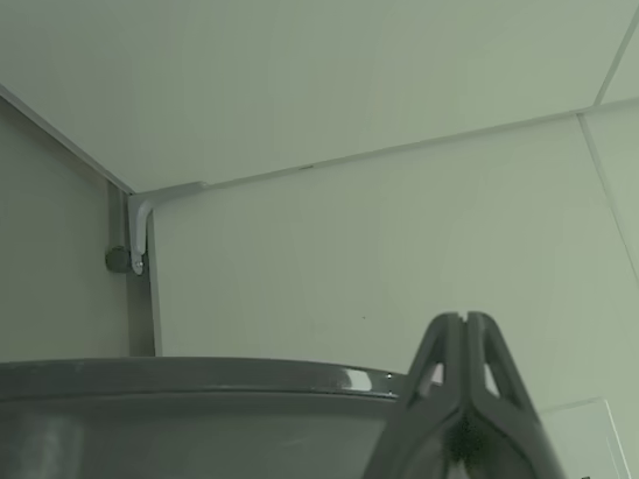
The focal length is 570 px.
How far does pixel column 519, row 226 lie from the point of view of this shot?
40.2 in
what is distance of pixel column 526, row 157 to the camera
41.5 in
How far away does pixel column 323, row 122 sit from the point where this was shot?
40.2 in
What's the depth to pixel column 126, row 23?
31.0 in
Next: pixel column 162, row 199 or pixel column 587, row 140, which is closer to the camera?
pixel column 587, row 140
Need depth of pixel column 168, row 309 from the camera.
44.6 in
